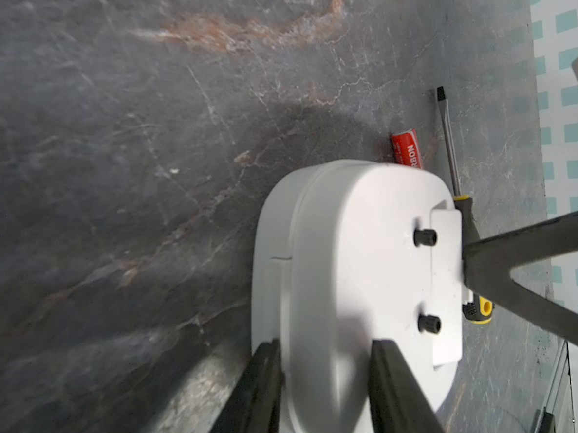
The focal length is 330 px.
> How much up or down, in end-effector terms, separates the jaws' aim from the alarm located at x=355, y=258? A rough figure will do. Reply in plain English.
1 in up in the wrist view.
> Does the black-and-yellow-handled screwdriver located at x=448, y=143 lie left or right of the jaws? Reply in plain English.
Easy: right.
> Camera view: the alarm located at x=355, y=258 left or right of the gripper? Reply in plain English.
It's right for the alarm located at x=355, y=258.
> How far from the camera would you say the alarm located at x=355, y=258 is? A rough figure will do. Reply in plain English.
4 in from the camera.
> Determine if the end effector, advanced 13 in along its pointing direction, would still be short of the black-and-yellow-handled screwdriver located at x=448, y=143.
no
